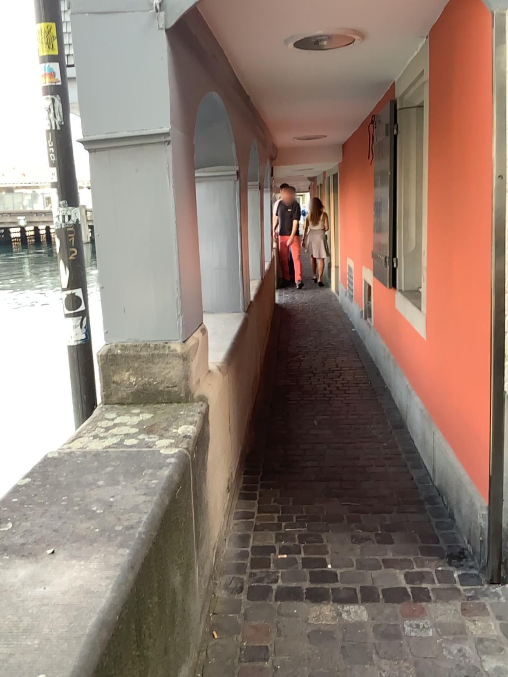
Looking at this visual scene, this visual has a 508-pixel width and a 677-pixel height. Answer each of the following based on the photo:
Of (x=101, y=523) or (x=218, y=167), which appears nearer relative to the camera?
(x=101, y=523)

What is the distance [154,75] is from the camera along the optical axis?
2235 millimetres

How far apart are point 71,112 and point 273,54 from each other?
1.45 metres

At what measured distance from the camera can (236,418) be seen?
3941 millimetres

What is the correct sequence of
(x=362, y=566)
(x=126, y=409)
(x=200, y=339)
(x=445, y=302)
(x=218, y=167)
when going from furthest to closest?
(x=218, y=167) > (x=445, y=302) > (x=200, y=339) > (x=362, y=566) > (x=126, y=409)

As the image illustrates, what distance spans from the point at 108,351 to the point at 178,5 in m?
1.23

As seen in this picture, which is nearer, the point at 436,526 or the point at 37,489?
the point at 37,489

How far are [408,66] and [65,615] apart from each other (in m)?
3.38

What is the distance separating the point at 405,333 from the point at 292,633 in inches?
95.6

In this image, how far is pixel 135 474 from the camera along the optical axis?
1.81 m

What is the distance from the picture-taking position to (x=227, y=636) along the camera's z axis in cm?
216

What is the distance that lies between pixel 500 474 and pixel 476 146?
3.87 feet

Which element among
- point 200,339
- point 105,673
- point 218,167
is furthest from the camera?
point 218,167

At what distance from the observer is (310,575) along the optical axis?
2.49 m

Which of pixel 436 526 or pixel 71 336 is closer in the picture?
pixel 71 336

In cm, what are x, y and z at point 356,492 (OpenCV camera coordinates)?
(50, 75, 319)

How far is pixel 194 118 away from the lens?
130 inches

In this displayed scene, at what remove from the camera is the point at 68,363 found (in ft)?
8.40

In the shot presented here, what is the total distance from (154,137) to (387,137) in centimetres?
267

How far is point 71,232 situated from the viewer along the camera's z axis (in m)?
2.46

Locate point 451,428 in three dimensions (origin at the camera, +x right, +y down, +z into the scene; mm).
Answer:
(874, 396, 2908)

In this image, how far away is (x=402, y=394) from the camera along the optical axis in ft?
14.2

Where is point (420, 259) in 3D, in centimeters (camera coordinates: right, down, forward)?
(98, -46, 384)
